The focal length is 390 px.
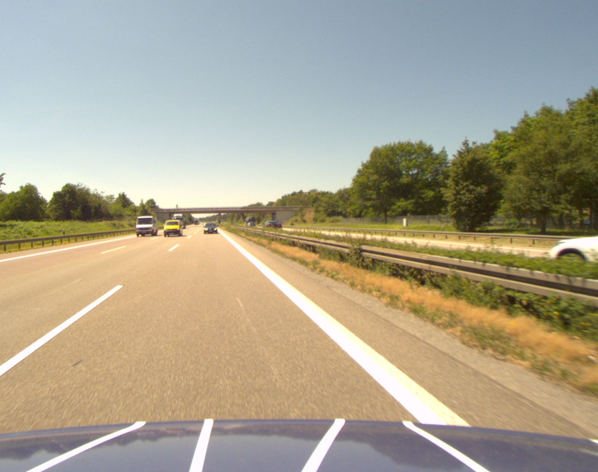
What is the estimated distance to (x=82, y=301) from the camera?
757 centimetres

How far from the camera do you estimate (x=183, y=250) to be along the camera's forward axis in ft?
69.1

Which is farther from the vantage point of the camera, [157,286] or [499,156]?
[499,156]

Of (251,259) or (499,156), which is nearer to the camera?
(251,259)

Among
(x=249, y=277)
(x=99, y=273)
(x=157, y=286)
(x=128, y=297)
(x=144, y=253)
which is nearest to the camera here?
(x=128, y=297)

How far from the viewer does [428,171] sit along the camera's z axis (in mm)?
81393

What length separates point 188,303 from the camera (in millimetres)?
7529

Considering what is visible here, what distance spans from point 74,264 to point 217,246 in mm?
10156

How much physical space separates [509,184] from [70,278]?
36.0 metres

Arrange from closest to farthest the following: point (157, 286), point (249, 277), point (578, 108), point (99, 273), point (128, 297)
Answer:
1. point (128, 297)
2. point (157, 286)
3. point (249, 277)
4. point (99, 273)
5. point (578, 108)

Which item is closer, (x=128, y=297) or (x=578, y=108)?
(x=128, y=297)

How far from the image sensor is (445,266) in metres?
7.54

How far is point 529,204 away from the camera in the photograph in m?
36.4

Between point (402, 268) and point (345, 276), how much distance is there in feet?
6.91

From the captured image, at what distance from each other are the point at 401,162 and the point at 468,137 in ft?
131

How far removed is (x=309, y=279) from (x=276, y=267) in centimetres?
239

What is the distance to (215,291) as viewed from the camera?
8.88 metres

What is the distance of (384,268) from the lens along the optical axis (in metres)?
9.87

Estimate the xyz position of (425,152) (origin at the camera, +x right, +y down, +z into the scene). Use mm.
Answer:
(23930, -16816, 85720)

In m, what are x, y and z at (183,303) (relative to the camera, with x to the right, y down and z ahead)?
(-2.38, 1.39, 7.56)

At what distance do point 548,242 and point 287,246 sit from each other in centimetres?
2322

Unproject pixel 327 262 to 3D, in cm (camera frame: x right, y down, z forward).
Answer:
(78, 89, 1382)

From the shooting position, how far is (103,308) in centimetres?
700
